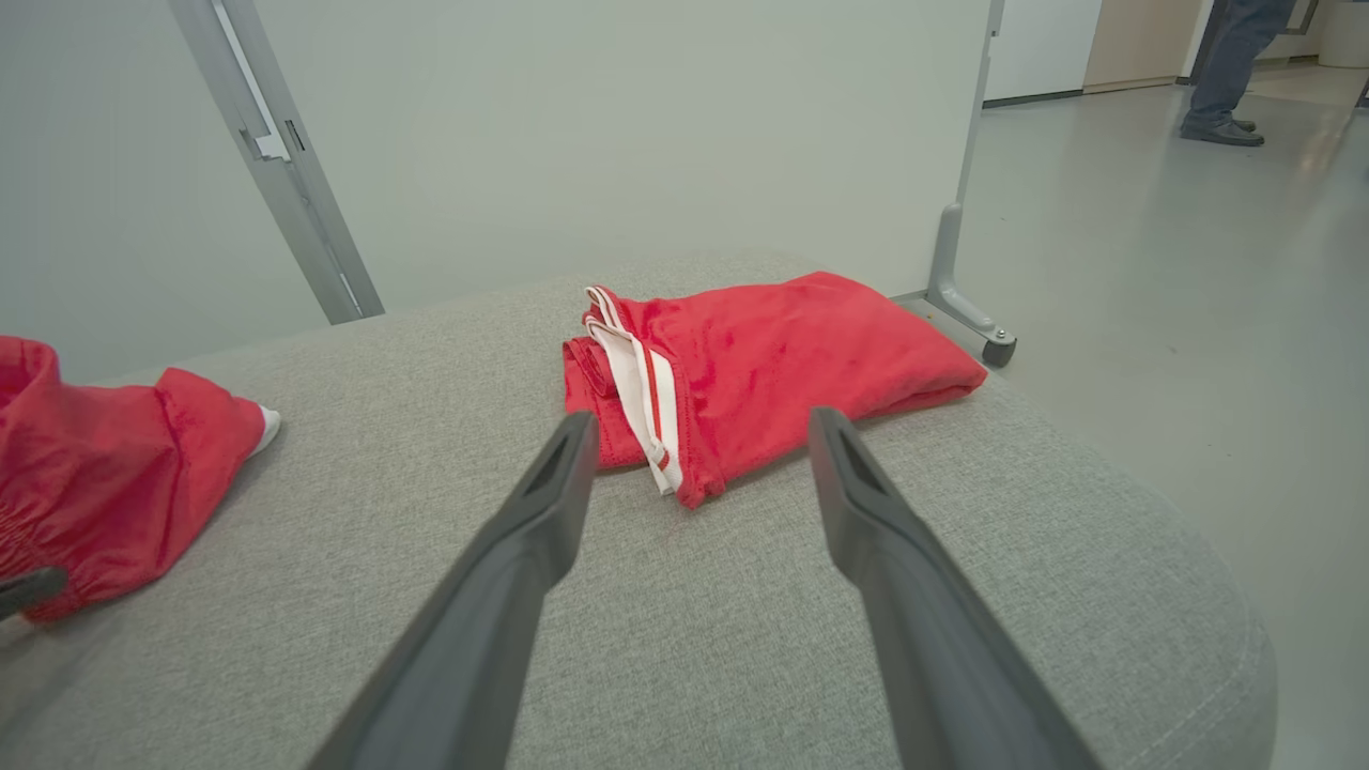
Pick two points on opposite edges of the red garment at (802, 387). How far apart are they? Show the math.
True size ≈ 23.3 cm
Opposite edges: (566, 402), (985, 376)
Size in pixels = sqrt((985 - 566)^2 + (402 - 376)^2) = 420 px
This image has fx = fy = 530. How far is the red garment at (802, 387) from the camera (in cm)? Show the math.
Depth = focal length * true size / size in pixels = 530 * 23.3 / 420 = 29.4 cm
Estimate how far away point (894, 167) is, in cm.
88.8
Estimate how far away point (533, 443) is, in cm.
28.2
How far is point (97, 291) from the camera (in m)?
0.63
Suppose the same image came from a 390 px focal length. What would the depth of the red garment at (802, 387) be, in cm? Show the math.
Depth = focal length * true size / size in pixels = 390 * 23.3 / 420 = 21.6 cm
